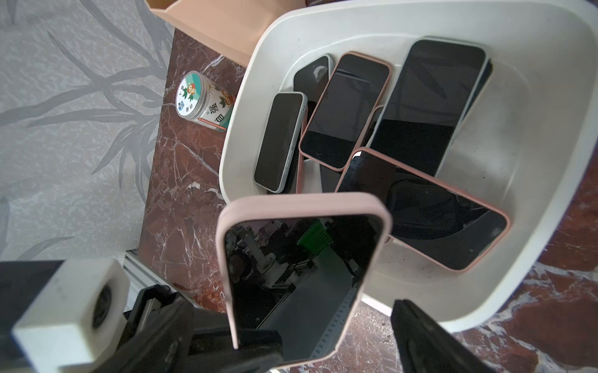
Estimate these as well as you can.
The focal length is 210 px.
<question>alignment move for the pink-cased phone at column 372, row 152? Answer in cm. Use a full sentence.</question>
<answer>The alignment correction needed for the pink-cased phone at column 372, row 152 in the end effector's frame is 7.9 cm to the right and 2.3 cm up.</answer>
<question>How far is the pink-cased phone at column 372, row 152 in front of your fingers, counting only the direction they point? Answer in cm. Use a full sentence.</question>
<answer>In the pointing direction, the distance still to close between the jaws and the pink-cased phone at column 372, row 152 is 14.3 cm.</answer>
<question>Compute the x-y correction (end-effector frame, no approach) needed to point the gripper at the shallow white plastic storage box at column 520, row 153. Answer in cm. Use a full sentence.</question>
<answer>Lining the jaws up with the shallow white plastic storage box requires a translation of 22.3 cm to the right and 2.4 cm up.</answer>
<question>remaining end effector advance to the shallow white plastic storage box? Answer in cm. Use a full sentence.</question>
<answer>Looking down the gripper's axis, the fingertips are behind the shallow white plastic storage box by 13.8 cm.</answer>
